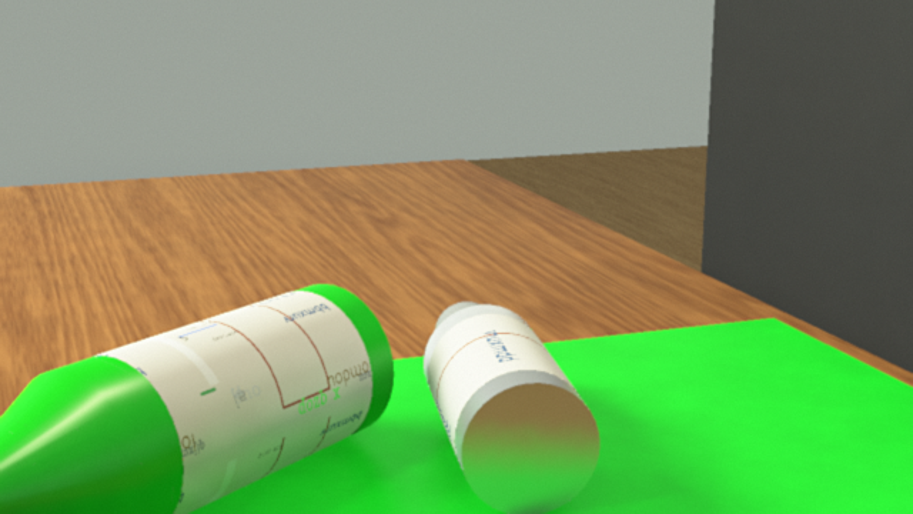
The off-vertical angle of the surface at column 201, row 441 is 10°.
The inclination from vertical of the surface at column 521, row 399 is 0°.
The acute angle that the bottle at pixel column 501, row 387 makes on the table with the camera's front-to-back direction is 9°.
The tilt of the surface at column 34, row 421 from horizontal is 30°.
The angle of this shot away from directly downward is 76°.
